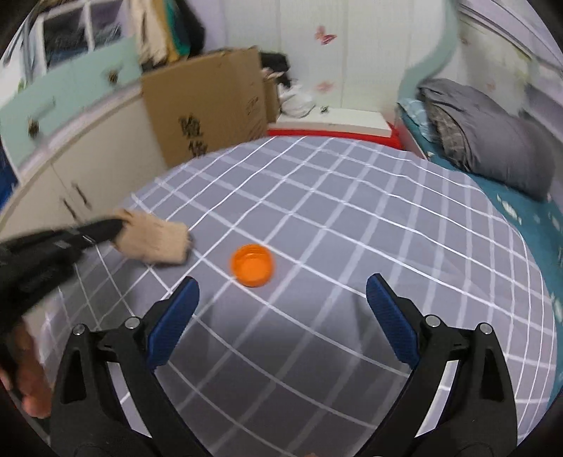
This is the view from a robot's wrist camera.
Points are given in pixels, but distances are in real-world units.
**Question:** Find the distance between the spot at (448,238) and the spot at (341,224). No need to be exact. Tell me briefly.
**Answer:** Around 11 centimeters, point to point.

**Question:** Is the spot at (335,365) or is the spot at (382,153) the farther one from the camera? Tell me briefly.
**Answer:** Probably the spot at (382,153).

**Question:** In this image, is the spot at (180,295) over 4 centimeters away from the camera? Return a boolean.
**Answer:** True

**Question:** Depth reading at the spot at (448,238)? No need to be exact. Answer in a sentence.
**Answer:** I'd say 16 centimeters.

